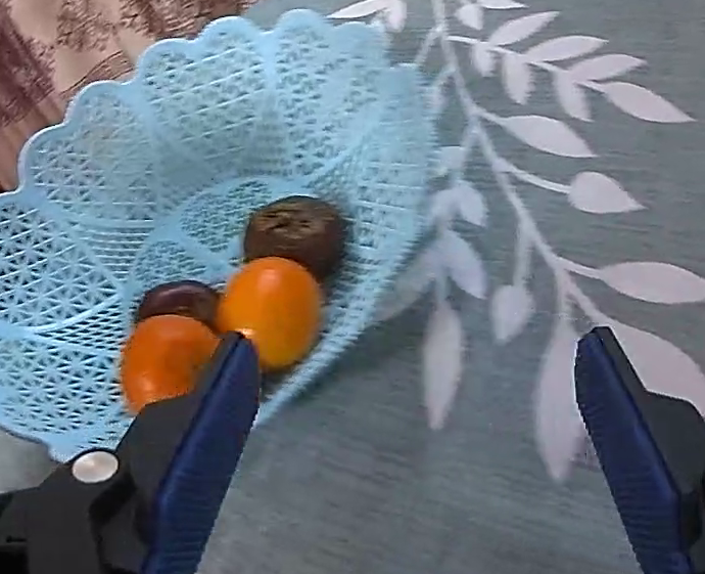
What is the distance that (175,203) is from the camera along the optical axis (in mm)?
304

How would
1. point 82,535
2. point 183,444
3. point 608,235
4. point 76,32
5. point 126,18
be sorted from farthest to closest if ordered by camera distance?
1. point 76,32
2. point 126,18
3. point 608,235
4. point 183,444
5. point 82,535

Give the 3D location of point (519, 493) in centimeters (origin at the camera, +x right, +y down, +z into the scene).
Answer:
(4.6, 6.1, 17.0)

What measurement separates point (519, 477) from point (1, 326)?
0.694 feet

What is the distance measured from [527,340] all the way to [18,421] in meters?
0.177

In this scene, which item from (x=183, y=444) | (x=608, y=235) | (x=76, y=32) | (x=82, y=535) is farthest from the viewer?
(x=76, y=32)

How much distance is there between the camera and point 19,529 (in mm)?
74

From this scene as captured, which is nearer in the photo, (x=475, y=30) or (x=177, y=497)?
(x=177, y=497)

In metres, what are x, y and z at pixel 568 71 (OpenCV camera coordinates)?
(0.096, -0.094, 0.255)

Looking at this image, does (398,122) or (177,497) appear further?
(398,122)

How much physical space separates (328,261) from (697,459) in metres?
0.176

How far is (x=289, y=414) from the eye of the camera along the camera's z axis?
21.8cm

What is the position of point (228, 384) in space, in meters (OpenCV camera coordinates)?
(-0.021, 0.017, 0.105)

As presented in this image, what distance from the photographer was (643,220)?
20.0cm

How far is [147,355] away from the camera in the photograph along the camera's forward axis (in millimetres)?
188

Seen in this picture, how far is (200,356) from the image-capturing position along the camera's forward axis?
19.1 cm

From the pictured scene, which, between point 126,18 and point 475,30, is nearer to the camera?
point 475,30

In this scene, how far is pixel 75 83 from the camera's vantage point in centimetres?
116.9

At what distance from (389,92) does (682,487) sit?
195mm

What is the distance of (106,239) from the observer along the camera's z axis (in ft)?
0.969

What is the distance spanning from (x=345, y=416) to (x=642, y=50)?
198 mm

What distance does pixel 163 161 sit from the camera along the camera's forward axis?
1.003 ft

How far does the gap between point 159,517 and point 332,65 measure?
0.743 ft
